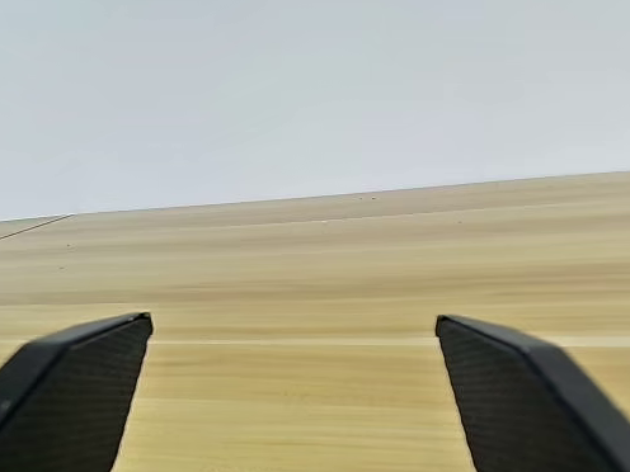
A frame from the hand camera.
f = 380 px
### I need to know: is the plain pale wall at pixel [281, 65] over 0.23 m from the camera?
Yes

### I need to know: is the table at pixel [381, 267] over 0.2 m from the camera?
Yes

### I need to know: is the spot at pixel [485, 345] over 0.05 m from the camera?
Yes

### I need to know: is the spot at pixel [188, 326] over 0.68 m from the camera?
No

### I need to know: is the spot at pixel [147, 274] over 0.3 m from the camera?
Yes

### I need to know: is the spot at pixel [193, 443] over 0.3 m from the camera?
No

